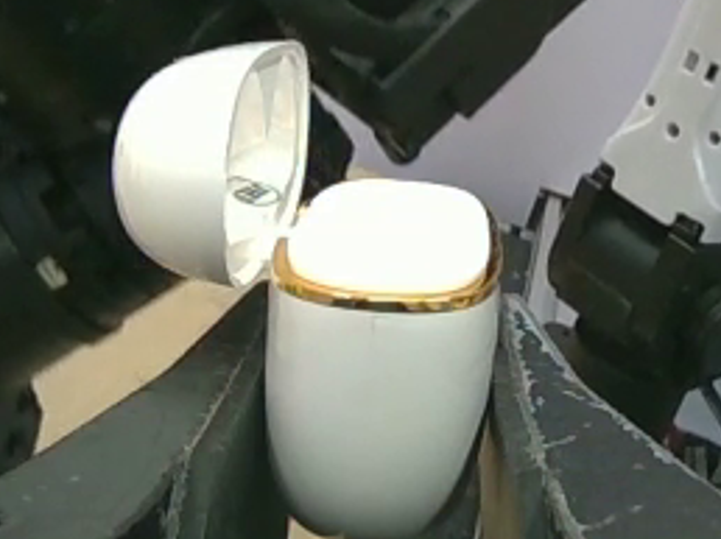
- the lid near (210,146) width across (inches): 0.9
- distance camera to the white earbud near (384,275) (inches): 3.9
